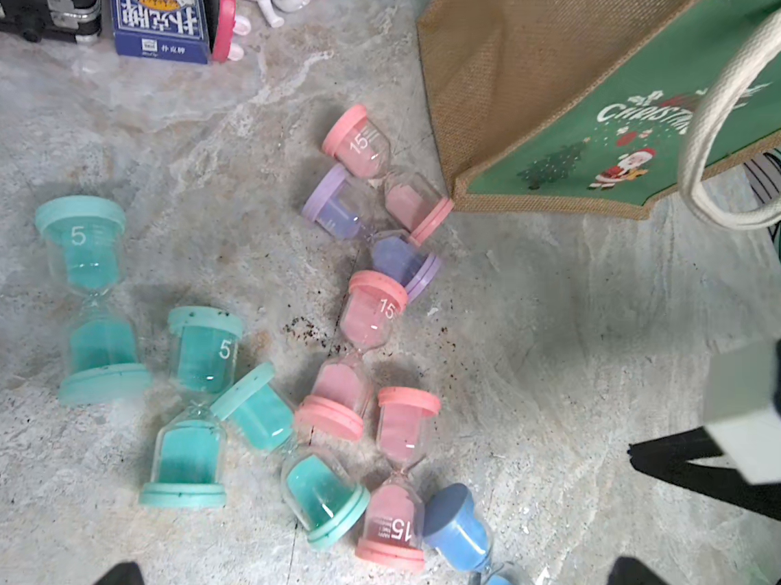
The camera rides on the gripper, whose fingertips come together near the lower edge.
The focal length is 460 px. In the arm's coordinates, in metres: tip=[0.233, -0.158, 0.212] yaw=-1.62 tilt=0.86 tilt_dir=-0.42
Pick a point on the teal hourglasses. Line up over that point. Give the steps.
Teal hourglasses: at (97, 306)
Where the gripper would land: (240, 510)
Offset right in the image ≈ -0.089 m
Offset up in the image ≈ 0.103 m
Image right, in the arm's axes = (cos(yaw), sin(yaw)) = (cos(-1.62), sin(-1.62)) = (-0.049, -0.999)
Image up, in the arm's axes = (-sin(yaw), cos(yaw)) = (0.999, -0.049)
Move = offset right × image right + offset up × image up = -0.089 × (-0.049, -0.999) + 0.103 × (0.999, -0.049) = (0.107, 0.084) m
New position = tip + move = (0.233, -0.158) + (0.107, 0.084) = (0.340, -0.074) m
Distance to move = √(0.107² + 0.084²) = 0.136 m
Lined up before the move (within 0.02 m)? 0.136 ≥ 0.02, so no
